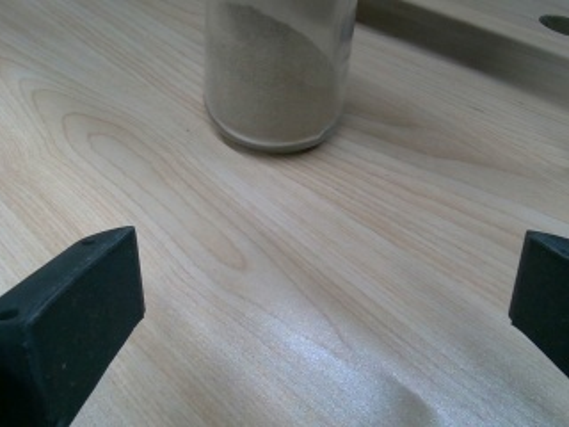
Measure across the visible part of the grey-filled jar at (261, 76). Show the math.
Physical size ≈ 6.1 cm
Edge pixels: (205, 76), (345, 76)
Size in the image = 345 - 205 = 140 px
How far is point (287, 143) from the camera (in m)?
0.170
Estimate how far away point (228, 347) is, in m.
0.116
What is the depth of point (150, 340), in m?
0.115
